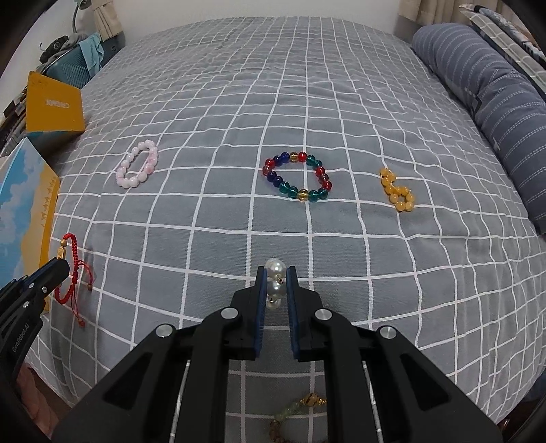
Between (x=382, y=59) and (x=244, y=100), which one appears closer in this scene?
(x=244, y=100)

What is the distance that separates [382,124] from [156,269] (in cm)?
34.3

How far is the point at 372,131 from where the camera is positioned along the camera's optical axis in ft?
0.829

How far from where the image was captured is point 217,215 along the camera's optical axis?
7.08 inches

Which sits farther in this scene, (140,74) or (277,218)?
(140,74)

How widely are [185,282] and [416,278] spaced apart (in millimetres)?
199

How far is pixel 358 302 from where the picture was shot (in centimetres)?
14.8

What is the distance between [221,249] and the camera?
0.165m

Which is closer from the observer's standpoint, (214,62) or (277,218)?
(277,218)

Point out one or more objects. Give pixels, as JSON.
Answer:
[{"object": "orange box", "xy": [55, 106]}, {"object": "yellow bead bracelet", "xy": [398, 191]}, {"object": "white pearl bracelet", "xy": [275, 283]}, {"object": "multicoloured glass bead bracelet", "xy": [297, 177]}]

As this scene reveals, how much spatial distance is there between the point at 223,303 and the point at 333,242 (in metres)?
0.100

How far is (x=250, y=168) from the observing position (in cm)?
21.0

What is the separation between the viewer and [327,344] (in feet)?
0.207

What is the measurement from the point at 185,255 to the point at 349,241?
0.139 m

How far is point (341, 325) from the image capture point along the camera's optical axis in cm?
6.6

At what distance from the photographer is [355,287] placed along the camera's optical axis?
154 mm

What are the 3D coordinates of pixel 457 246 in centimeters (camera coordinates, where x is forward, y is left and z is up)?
(16.8, -19.8, -2.6)

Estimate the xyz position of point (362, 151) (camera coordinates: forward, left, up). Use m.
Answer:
(0.228, -0.101, 0.085)
